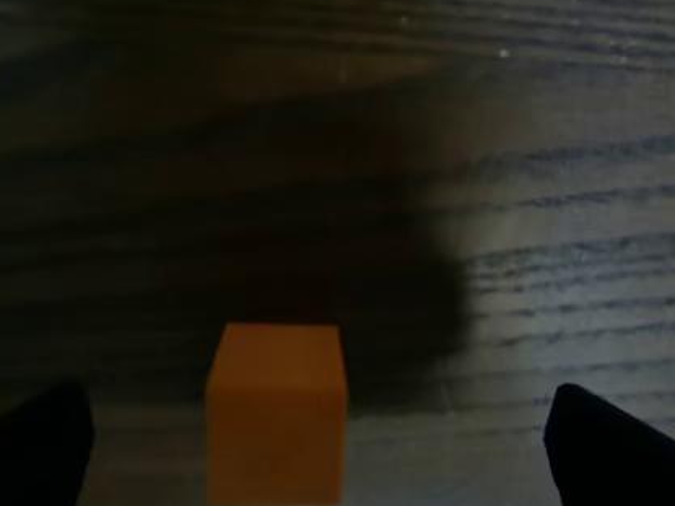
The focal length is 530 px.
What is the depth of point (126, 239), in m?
0.114
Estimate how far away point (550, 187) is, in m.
0.114
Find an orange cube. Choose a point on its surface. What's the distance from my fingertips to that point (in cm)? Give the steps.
Where the fingertips would meet: at (313, 416), depth ≈ 9.6 cm
Orange cube: at (275, 412), depth ≈ 9.3 cm
Ahead = object depth − fingertip depth = 9.3 − 9.6 = -0.3 cm
Right of the fingertips ≈ -0.7 cm
Down from the fingertips ≈ -0.2 cm
Total distance = √(ahead² + right² + down²) = √((-0.3)² + (-0.7)² + (-0.2)²) = 0.8 cm
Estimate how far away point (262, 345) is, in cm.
10.8
